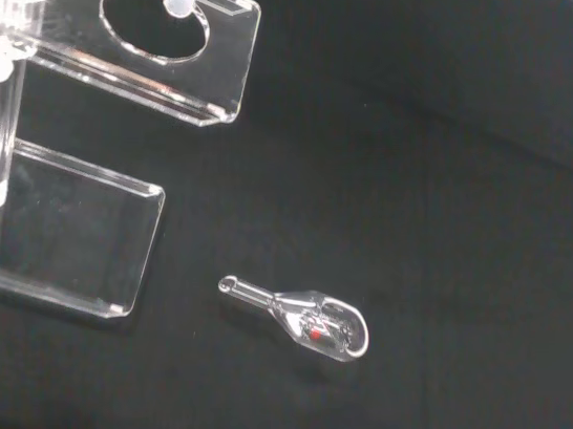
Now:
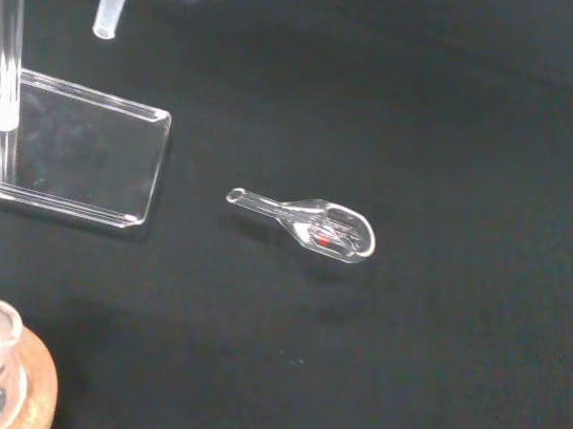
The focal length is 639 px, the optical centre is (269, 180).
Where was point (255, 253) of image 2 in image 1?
[244, 347]
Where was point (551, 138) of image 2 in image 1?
[549, 222]
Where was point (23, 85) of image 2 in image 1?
[14, 156]
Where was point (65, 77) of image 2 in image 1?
[58, 147]
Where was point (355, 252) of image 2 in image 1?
[348, 350]
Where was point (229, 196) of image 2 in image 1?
[221, 284]
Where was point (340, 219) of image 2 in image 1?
[334, 313]
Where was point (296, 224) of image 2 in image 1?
[288, 316]
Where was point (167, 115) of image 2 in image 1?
[161, 191]
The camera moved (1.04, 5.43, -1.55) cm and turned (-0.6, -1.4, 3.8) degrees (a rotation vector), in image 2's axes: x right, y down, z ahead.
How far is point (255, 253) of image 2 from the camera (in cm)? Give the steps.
In image 1: (244, 347)
Lens distortion: small
Without the rotation = (244, 347) rotated by (0.6, 1.4, -3.8) degrees = (271, 341)
Disparity in y = 341 - 253 = 88 px
Pixels from centre = 341 - 180 = 161 px
Depth = (focal length * move down - pixels from centre * move ahead) / disparity = (639 * 5.43 - 161 * (-1.55)) / 88 = (3469.77 - (-249.55)) / 88 = 3719.32 / 88 = 42.3 cm
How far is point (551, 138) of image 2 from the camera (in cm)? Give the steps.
In image 1: (549, 222)
Lens distortion: small
Without the rotation = (549, 222) rotated by (0.6, 1.4, -3.8) degrees = (570, 196)
Disparity in y = 196 - 138 = 58 px
Pixels from centre = 196 - 180 = 16 px
Depth = (focal length * move down - pixels from centre * move ahead) / disparity = (639 * 5.43 - 16 * (-1.55)) / 58 = (3469.77 - (-24.8)) / 58 = 3494.57 / 58 = 60.3 cm
